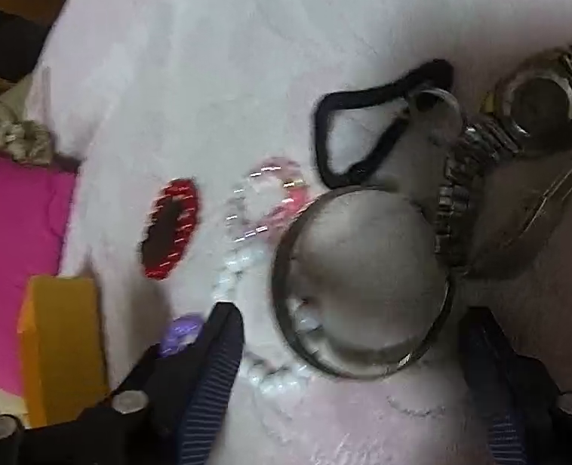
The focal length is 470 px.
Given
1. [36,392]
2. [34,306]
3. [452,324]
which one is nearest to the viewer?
[452,324]

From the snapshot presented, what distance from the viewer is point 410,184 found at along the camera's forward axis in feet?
0.466

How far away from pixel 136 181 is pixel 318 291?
0.251 metres

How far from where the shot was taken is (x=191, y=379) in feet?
0.294

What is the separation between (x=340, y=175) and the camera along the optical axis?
0.537ft

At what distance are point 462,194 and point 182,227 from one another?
177 mm

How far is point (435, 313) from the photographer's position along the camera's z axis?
0.417 ft

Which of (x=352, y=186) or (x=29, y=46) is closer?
(x=352, y=186)

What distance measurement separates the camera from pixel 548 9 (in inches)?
4.23

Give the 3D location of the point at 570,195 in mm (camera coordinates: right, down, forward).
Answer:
(71, -8, 101)

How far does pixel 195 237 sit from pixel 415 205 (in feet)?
0.479

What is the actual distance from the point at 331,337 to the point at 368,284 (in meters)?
0.024

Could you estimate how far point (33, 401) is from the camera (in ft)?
1.569

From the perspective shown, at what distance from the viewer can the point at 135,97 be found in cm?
43.1

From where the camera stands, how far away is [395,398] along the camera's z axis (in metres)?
0.136

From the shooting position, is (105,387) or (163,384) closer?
(163,384)

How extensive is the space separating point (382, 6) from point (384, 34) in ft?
0.046

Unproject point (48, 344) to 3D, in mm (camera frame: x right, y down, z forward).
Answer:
(-203, 98, 352)

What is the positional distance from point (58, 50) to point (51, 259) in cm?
31.5

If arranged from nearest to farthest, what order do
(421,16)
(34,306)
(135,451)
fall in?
(135,451)
(421,16)
(34,306)

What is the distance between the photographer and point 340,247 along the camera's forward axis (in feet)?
0.531

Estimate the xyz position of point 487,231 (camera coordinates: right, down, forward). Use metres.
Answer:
(0.055, 0.000, 0.119)
